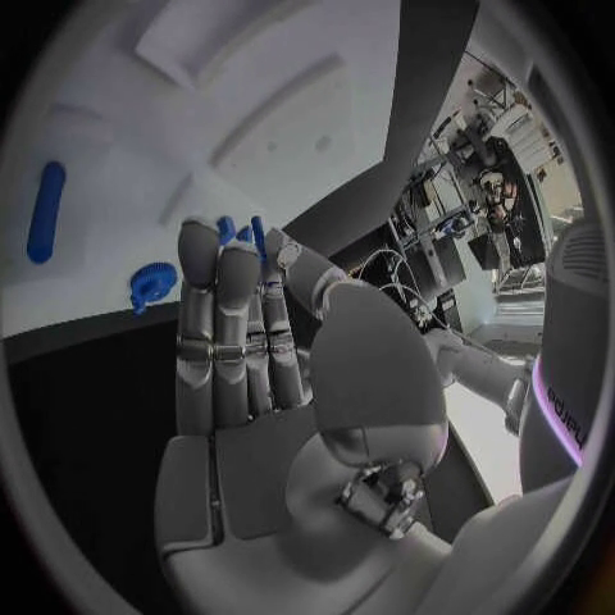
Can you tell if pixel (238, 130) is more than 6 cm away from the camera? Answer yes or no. Yes.
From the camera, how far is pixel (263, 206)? 19.9 cm.
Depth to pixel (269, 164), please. 14.0 cm.
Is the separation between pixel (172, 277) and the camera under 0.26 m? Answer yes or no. Yes.
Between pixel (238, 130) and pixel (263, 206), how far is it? 10.5 cm.
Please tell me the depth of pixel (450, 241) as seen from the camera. 103.0 cm.
